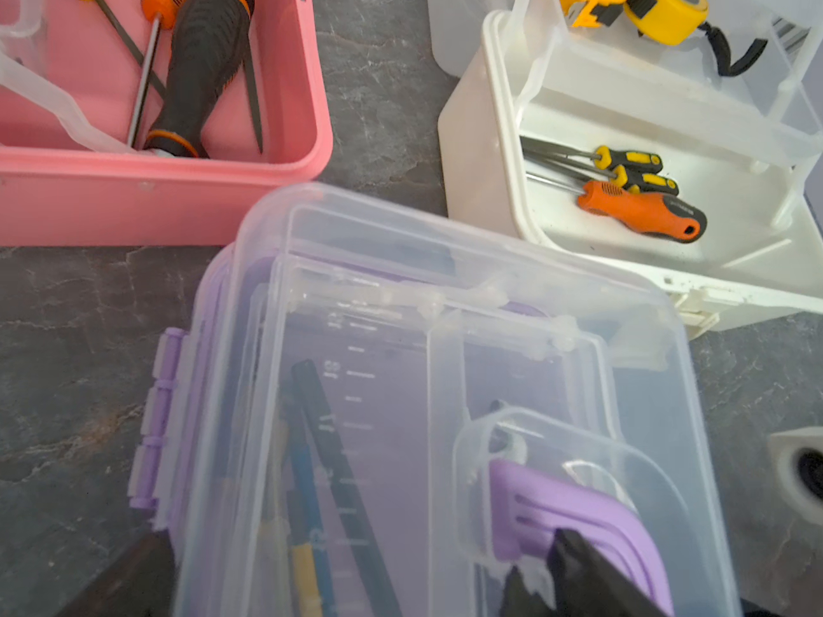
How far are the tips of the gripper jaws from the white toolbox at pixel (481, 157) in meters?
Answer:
Roughly 0.212 meters
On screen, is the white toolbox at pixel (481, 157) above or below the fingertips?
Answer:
Above
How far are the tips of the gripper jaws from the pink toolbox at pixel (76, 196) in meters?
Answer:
Roughly 0.149 meters
